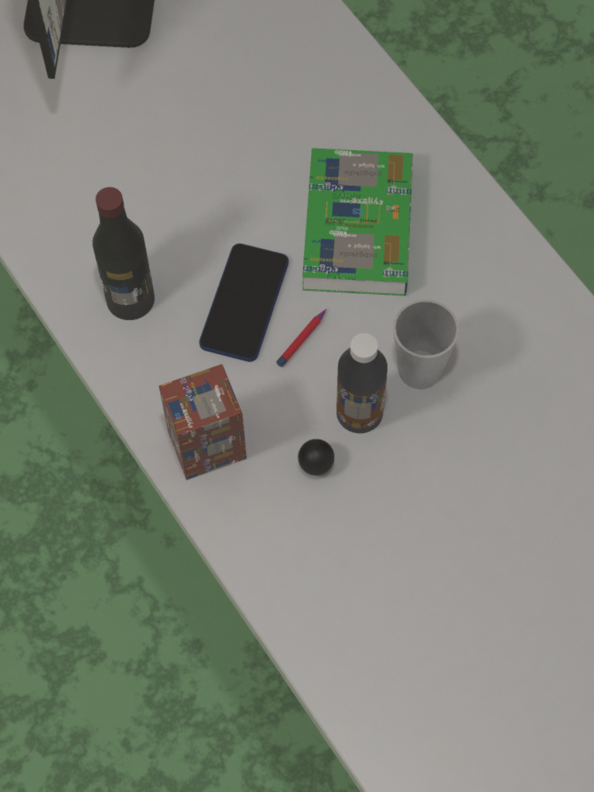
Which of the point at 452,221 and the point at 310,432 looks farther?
the point at 452,221

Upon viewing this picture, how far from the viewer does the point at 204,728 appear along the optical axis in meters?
2.401

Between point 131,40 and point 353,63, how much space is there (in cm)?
29.7

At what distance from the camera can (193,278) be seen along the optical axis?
1.980m

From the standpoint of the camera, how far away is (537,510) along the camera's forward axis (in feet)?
6.060

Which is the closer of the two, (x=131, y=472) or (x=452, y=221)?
(x=452, y=221)

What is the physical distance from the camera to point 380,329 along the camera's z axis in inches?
76.69

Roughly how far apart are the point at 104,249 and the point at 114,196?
0.266 ft

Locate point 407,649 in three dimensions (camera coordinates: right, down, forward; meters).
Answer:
(0.124, 0.282, 1.778)

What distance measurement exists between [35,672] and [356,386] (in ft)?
3.010

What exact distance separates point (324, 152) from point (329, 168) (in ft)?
0.078

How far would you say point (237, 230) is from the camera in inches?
79.09

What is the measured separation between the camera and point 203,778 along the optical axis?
7.774 ft

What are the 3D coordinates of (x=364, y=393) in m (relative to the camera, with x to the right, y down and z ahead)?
(0.076, -0.003, 1.788)

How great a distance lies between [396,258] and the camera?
76.81 inches

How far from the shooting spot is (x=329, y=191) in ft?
6.537

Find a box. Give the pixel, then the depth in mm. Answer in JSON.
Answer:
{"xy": [203, 421], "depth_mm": 1755}

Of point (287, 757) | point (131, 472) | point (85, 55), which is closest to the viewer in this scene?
point (85, 55)
